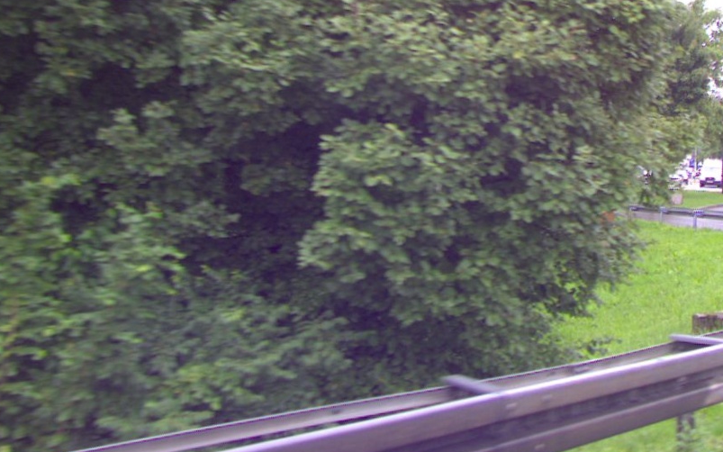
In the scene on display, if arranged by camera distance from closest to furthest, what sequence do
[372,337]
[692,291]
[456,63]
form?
1. [456,63]
2. [372,337]
3. [692,291]

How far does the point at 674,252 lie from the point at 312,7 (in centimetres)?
2202

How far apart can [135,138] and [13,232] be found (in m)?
1.71

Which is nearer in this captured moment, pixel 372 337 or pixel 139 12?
pixel 139 12

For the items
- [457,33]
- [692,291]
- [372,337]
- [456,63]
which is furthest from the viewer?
[692,291]

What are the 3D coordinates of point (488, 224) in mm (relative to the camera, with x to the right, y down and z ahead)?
(1037, -15, 7245)

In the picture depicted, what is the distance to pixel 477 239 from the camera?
729 cm

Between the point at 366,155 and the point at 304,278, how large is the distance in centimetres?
252

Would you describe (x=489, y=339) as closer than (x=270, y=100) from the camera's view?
No

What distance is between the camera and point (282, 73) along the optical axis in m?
7.12

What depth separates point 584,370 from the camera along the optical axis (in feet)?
50.8

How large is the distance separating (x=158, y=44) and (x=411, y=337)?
11.2 feet

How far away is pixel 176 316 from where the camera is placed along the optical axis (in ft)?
24.4

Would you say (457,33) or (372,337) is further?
(372,337)

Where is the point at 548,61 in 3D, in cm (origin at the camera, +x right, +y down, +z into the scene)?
(141, -119, 669)

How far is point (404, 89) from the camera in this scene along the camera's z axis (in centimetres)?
691

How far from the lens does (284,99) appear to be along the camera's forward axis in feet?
24.9

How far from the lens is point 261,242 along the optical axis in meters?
8.83

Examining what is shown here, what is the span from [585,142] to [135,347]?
159 inches

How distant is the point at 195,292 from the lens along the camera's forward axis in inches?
304

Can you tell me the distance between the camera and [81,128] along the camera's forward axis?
792cm

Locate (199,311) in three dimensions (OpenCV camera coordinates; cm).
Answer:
(-130, 66, 719)

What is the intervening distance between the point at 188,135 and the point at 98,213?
1.05m
